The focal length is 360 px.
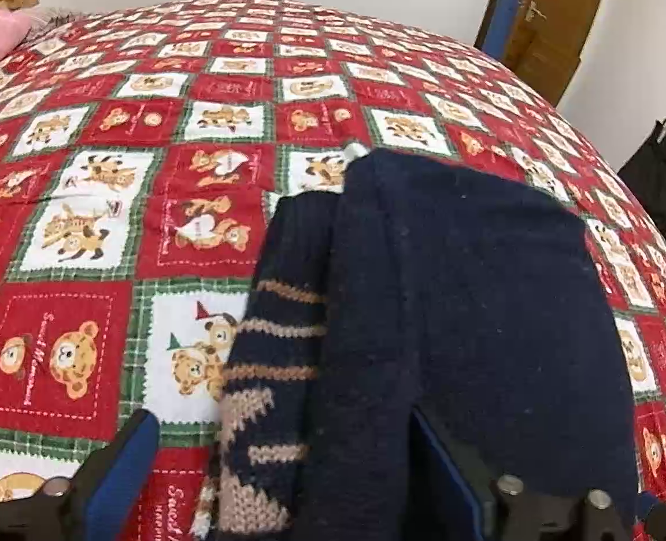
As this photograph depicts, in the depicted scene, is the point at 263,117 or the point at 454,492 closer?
the point at 454,492

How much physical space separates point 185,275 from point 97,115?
251 millimetres

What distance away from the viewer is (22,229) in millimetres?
182

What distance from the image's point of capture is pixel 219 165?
0.267 meters

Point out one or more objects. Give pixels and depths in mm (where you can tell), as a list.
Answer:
- bed (59,213): 199 mm
- dark navy knitted sweater (464,329)

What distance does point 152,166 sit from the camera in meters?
0.254

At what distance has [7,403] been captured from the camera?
0.366 ft

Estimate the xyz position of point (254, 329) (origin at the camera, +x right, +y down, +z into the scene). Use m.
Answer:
(-0.026, 0.019, 0.113)

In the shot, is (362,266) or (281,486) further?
(362,266)

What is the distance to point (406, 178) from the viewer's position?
18.3 centimetres

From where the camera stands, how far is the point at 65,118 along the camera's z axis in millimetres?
280

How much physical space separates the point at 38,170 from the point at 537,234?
384 millimetres

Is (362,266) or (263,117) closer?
(362,266)

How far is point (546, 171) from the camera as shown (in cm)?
40.9

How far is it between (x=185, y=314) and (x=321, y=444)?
0.120m

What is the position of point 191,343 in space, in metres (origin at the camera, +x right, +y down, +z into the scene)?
(-0.072, 0.037, 0.168)

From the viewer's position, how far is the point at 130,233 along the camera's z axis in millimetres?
204

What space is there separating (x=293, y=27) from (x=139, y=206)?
665 millimetres
